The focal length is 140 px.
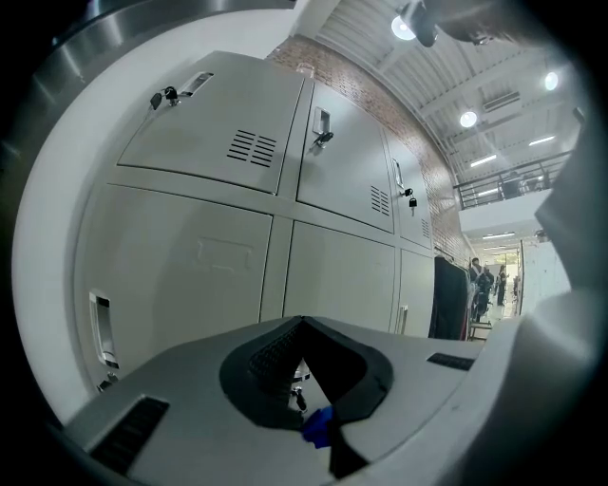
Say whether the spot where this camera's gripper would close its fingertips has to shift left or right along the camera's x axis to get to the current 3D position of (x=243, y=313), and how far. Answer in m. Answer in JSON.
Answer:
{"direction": "left", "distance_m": 0.083}

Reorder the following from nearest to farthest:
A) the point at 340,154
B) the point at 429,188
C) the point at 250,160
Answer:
the point at 250,160
the point at 340,154
the point at 429,188

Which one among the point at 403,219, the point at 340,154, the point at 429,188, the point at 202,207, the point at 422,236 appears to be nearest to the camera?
the point at 202,207

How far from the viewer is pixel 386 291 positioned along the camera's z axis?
0.281 meters

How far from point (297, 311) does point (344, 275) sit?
97 mm

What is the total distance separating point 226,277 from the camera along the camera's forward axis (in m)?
0.157

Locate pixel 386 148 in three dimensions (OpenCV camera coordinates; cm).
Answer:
(26.1, -30.3, 37.3)

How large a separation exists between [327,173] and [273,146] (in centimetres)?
10.5

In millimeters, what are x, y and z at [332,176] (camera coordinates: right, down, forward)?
(51, -125, 249)

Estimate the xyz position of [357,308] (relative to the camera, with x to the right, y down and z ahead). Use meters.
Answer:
(0.097, 0.120, 0.239)

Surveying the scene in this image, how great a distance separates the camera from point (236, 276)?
0.531 ft

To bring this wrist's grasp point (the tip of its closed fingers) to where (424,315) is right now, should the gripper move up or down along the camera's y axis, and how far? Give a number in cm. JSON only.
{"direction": "down", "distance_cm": 19.1}

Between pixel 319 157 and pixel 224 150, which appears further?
pixel 319 157

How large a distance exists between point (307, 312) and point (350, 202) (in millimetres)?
207

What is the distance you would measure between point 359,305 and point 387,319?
10.9 cm

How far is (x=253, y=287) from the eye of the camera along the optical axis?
0.169m

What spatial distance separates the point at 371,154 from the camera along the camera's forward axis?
0.327 m

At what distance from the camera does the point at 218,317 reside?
5.73 inches

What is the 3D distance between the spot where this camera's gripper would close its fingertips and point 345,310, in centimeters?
14.6

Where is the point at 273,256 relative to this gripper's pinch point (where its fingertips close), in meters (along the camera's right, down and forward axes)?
(-0.049, -0.035, 0.075)

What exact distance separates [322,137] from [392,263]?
305 millimetres

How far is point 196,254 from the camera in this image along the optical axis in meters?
0.144

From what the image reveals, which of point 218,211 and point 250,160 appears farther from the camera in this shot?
point 250,160

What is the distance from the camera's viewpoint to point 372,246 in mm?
274

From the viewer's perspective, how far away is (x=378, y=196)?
30.7cm

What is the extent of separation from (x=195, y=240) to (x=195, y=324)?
0.100 m

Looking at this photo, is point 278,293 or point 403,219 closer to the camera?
point 278,293
